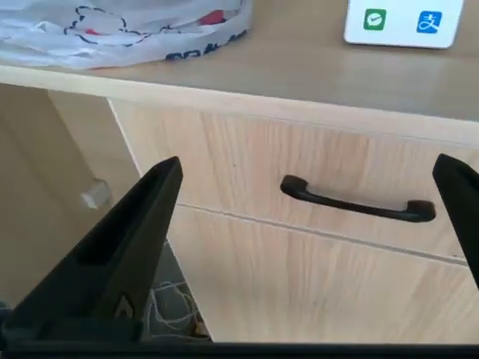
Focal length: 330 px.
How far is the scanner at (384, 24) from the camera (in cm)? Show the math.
True span ~ 9.6 cm
Edge pixels: (344, 24), (458, 24)
Apparent span = 458 - 344 = 114 px
Distance = focal length * true span / apparent span = 330 * 9.6 / 114 = 27.8 cm
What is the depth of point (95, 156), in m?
1.169
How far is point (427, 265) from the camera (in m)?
0.347
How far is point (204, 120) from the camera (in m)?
0.272
